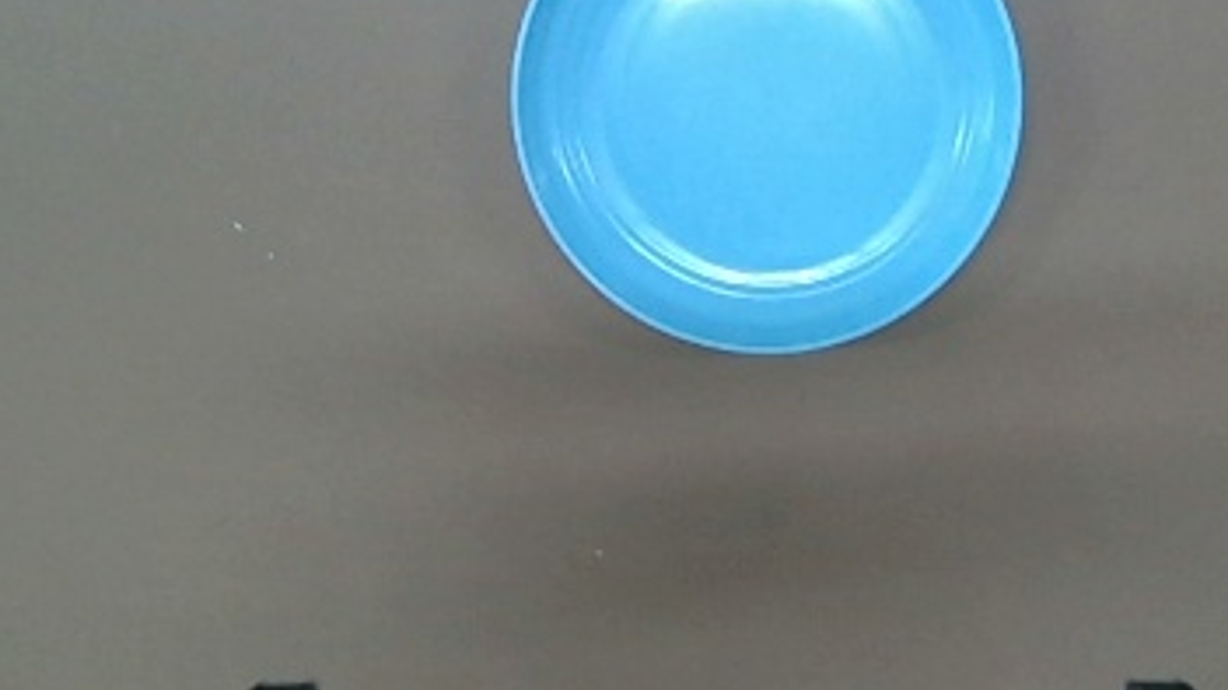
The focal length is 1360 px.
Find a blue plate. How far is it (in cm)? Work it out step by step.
Position in the image: (767, 61)
Edge pixels: (512, 99), (1019, 99)
Span in the image = 1019 - 512 = 507 px
Real span ≈ 19.6 cm
Distance from the camera = focal length · real span / span in the image = 1360 · 19.6 / 507 = 52.6 cm
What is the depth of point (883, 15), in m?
0.54
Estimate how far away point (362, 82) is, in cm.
54.5
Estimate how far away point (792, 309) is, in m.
0.55
